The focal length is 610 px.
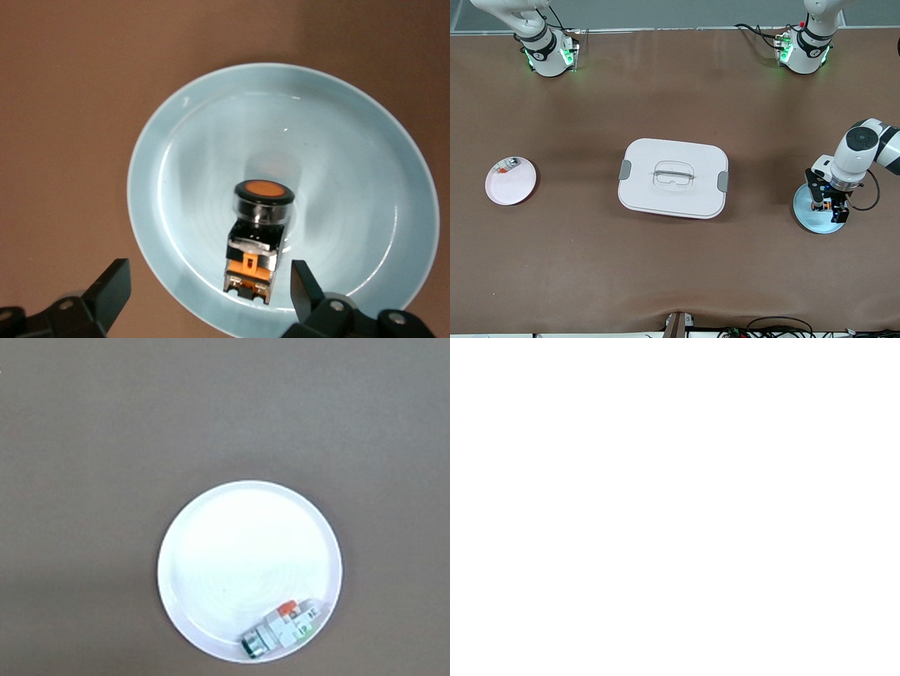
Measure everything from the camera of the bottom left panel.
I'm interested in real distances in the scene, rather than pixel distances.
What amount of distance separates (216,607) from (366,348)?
0.977 ft

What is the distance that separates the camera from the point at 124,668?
0.63 metres

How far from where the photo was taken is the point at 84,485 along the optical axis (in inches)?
24.53

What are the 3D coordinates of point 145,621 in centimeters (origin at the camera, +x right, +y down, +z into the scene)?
(-8.3, 12.0, 62.9)

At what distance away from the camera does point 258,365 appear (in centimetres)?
62.2

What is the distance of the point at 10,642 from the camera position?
627 millimetres

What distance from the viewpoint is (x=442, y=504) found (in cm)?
63.0

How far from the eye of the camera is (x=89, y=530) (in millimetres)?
625

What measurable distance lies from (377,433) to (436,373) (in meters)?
0.08

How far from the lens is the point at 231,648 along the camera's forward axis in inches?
24.41

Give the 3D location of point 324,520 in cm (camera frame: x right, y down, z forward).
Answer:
(9.8, 1.5, 61.3)

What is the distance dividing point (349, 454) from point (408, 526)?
9.6 centimetres

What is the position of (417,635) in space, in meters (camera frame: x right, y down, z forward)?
(0.201, 0.135, 0.635)

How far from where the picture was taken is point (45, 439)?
2.036 feet

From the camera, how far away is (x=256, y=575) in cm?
62.5

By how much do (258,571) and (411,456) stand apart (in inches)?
7.54

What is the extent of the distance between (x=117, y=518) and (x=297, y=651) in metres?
0.23

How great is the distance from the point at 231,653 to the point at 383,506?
21.5cm
